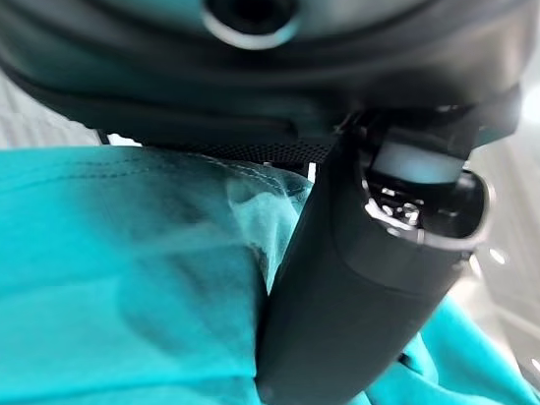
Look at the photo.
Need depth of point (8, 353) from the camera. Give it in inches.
2.9 inches or so.
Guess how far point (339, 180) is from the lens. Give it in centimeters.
6.9 centimeters.
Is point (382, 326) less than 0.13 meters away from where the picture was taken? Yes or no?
Yes.
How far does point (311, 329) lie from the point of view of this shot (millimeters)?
The camera is 79 millimeters from point (311, 329).
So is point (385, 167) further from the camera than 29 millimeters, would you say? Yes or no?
Yes.
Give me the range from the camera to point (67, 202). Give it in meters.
Roughly 0.099 meters from the viewpoint.
